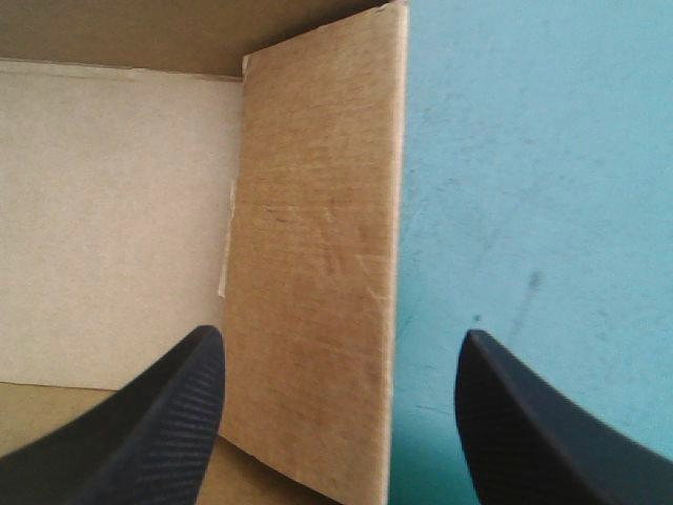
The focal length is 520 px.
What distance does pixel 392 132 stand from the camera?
0.172m

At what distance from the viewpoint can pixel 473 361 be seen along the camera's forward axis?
10.8 centimetres

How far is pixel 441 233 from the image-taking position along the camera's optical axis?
287 mm

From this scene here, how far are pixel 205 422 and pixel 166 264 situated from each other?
0.191m

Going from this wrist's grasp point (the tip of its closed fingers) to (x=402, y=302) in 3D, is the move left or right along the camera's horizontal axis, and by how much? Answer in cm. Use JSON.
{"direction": "right", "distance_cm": 3.5}

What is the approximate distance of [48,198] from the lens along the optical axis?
287 mm

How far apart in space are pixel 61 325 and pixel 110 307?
0.091ft

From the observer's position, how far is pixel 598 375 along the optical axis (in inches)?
10.99

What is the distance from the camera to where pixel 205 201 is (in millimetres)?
288

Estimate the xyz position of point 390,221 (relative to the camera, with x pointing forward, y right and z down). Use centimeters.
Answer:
(16.8, 1.8, -0.2)

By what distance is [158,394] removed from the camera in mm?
87

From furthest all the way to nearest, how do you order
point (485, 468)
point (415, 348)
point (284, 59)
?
point (415, 348) → point (284, 59) → point (485, 468)

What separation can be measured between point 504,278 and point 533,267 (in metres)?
0.017

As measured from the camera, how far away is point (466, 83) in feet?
0.961

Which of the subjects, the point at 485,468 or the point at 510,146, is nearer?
the point at 485,468

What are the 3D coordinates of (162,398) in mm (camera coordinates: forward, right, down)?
(86, -28, 28)

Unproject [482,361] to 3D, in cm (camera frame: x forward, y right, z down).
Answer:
(10.3, 2.9, 2.6)

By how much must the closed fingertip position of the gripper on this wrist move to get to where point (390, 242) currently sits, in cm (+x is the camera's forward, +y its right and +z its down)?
(4.5, 1.7, -2.8)

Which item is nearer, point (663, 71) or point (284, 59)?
point (284, 59)

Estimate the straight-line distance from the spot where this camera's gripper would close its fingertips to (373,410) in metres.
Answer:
0.050

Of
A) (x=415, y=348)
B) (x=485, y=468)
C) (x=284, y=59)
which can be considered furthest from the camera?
(x=415, y=348)

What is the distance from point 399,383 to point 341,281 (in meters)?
0.123

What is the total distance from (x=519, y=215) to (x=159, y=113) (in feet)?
0.681

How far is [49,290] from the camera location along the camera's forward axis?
0.284 meters

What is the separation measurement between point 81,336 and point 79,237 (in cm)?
5.3

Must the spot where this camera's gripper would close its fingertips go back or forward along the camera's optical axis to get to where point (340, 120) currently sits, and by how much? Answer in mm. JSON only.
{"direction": "forward", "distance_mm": 69}

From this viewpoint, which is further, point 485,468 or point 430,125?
point 430,125
